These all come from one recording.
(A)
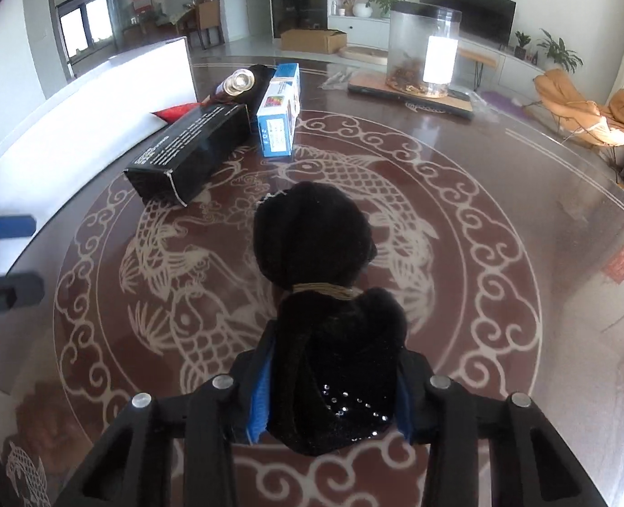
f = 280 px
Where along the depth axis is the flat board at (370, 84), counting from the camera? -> 297mm.
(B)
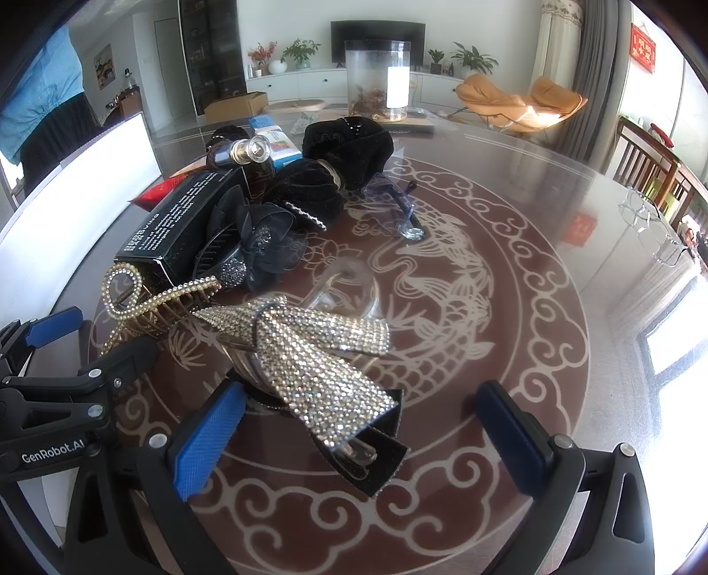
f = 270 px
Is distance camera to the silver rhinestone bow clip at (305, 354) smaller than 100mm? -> Yes.
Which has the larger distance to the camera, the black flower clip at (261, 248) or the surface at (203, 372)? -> The black flower clip at (261, 248).
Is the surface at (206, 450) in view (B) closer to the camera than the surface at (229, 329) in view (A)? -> Yes.
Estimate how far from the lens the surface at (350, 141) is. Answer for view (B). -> 165mm.
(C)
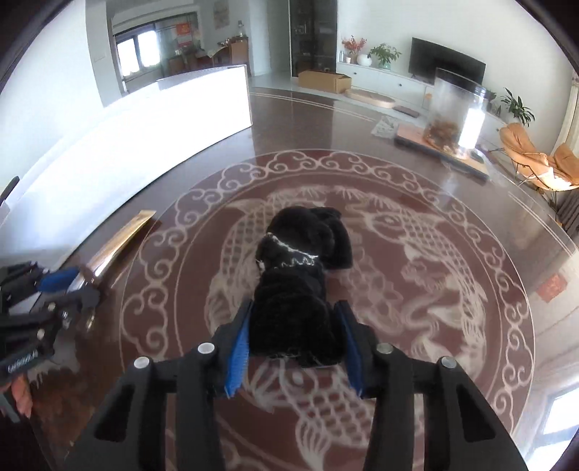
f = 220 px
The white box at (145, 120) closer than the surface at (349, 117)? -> Yes.
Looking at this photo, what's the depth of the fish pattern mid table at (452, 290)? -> 126mm.
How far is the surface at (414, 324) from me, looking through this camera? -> 114mm.
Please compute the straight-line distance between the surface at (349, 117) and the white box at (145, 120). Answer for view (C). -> 296mm.
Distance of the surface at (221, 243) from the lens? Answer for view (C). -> 155mm.
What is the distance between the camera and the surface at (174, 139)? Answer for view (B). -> 388mm.
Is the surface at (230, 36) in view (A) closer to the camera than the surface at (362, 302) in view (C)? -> No.
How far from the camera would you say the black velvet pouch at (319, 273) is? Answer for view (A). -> 110mm.
